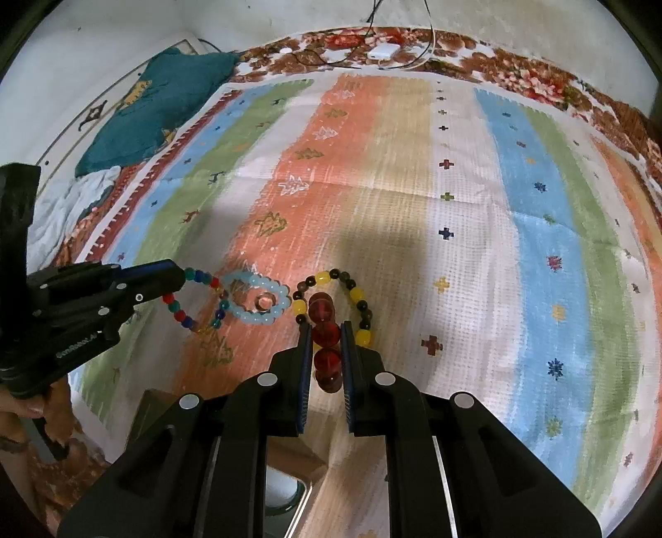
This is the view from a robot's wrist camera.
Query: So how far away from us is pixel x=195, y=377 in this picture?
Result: 21.0cm.
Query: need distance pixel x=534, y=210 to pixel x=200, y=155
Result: 55.2cm.
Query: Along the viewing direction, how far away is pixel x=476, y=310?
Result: 19.9cm.
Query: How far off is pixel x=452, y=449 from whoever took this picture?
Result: 5.3cm.
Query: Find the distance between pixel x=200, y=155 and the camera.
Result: 41.0cm.
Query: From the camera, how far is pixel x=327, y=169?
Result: 31.8cm.
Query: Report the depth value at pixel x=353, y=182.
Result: 29.8cm.
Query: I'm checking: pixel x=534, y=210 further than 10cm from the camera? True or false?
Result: True.
